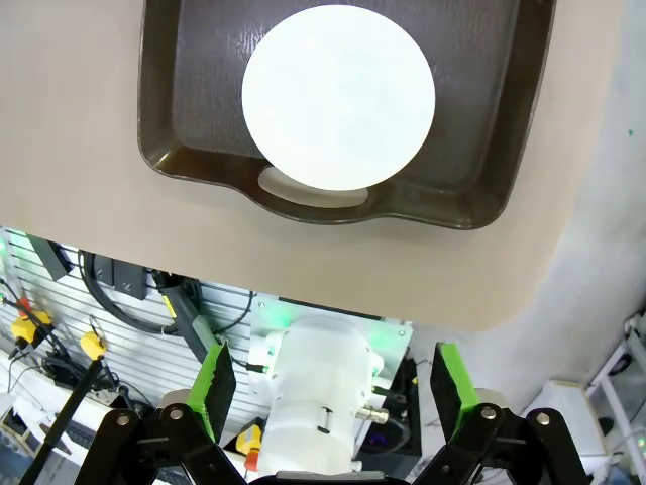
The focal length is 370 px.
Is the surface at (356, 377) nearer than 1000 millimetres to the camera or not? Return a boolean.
true
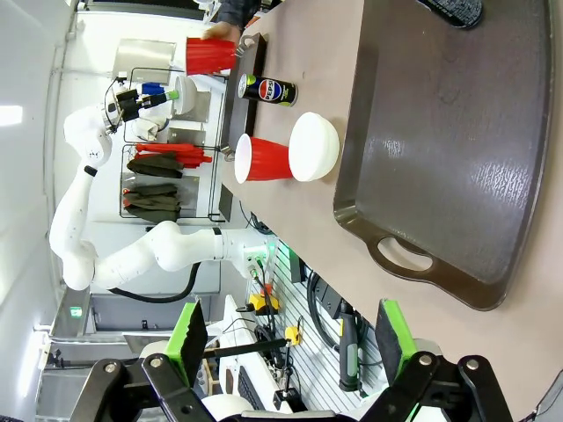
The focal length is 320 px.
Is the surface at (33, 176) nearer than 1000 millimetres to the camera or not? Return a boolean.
false
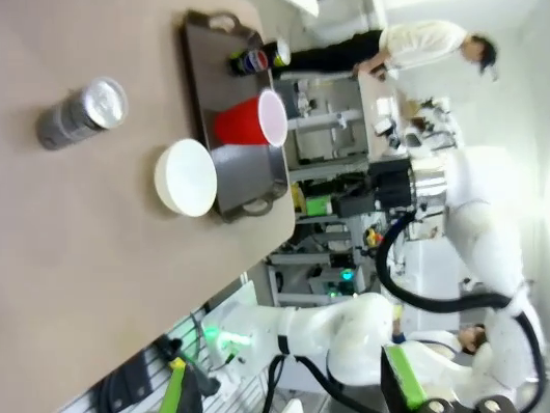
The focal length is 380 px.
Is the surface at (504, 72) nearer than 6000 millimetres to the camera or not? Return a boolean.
true
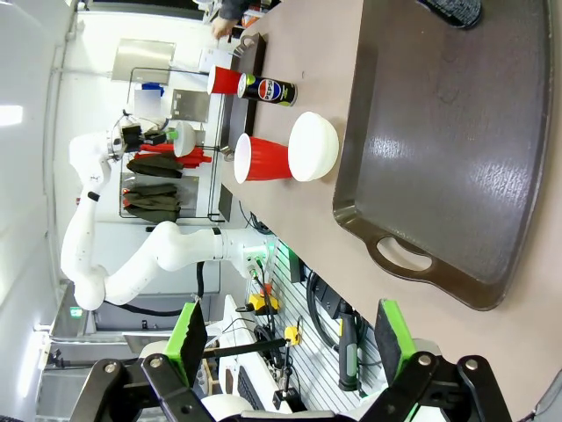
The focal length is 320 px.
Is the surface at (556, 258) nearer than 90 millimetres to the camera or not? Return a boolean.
false
